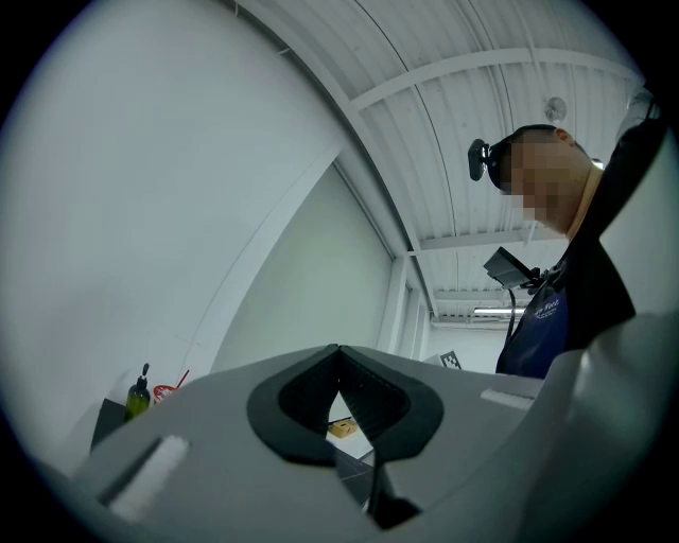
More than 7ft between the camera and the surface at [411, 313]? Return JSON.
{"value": true}
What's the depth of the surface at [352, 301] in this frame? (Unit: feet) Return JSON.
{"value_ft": 4.4}
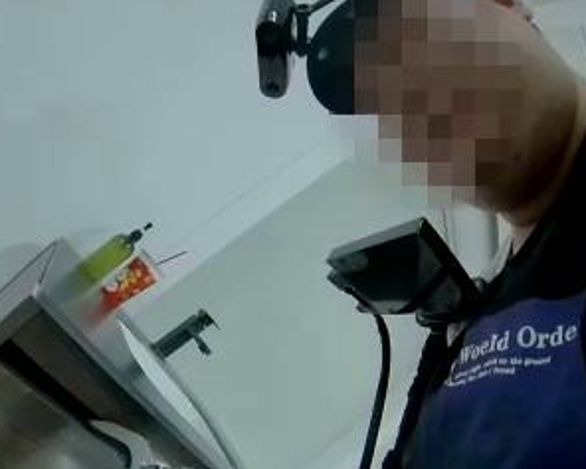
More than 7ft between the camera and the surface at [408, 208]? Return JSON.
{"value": false}
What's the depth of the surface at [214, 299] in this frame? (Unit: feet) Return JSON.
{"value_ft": 3.3}
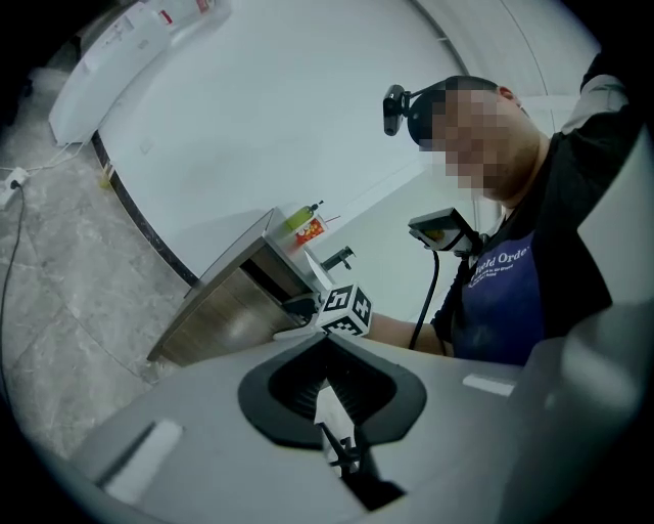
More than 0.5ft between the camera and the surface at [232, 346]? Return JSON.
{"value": true}
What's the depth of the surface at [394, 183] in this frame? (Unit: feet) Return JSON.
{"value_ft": 2.8}
